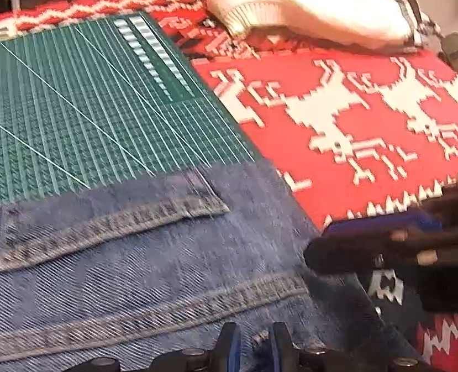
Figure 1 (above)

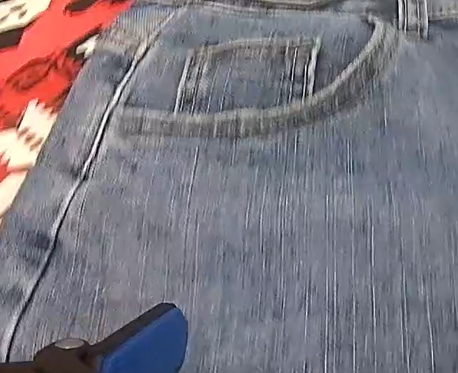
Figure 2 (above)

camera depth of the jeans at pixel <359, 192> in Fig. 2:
169 mm.
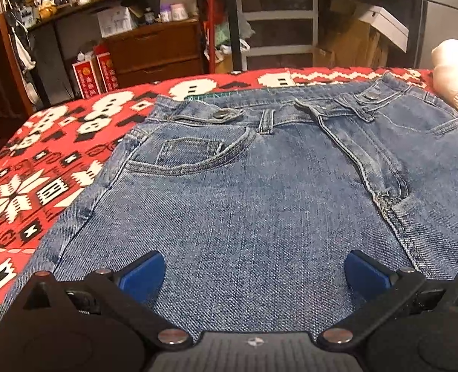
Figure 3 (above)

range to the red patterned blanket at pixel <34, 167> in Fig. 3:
287 mm.
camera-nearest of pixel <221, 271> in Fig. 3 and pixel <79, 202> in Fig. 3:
Pixel <221, 271> in Fig. 3.
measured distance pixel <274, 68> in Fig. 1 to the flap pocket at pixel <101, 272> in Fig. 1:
277 mm.
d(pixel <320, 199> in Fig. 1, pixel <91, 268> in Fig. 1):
160 mm.
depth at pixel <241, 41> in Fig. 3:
1246 mm.
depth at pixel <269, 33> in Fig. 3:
1400 mm.
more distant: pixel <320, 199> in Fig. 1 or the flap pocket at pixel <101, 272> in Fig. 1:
Pixel <320, 199> in Fig. 1.
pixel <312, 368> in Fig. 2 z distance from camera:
142 mm.
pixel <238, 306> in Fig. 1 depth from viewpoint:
184 mm.
